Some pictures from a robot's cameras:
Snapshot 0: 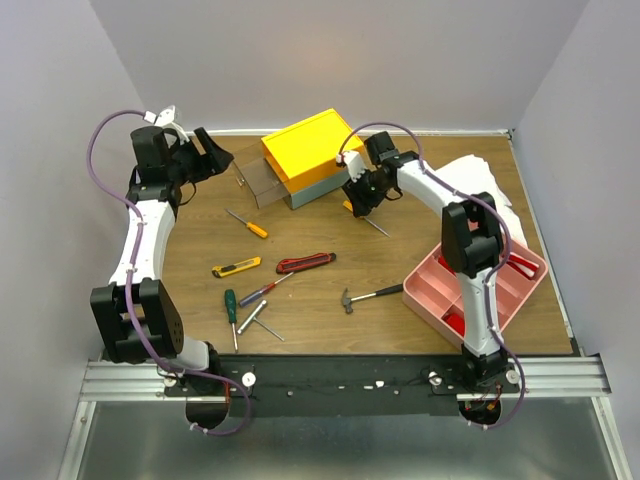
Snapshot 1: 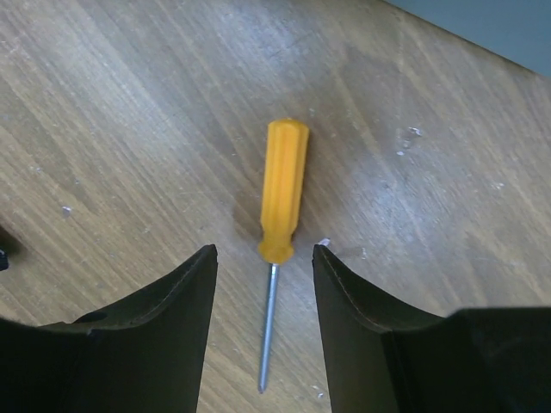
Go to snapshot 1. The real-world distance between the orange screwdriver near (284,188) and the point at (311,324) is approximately 8.5 cm.
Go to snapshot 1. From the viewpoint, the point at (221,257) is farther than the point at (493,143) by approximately 3.1 cm.
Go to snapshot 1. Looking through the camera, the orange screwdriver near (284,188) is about 15.2 cm away.
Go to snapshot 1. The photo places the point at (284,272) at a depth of 18.1 cm.
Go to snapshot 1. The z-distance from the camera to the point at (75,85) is 16.1 cm.
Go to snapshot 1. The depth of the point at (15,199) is 18.3 cm.
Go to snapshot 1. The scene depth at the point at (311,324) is 19.0 cm.
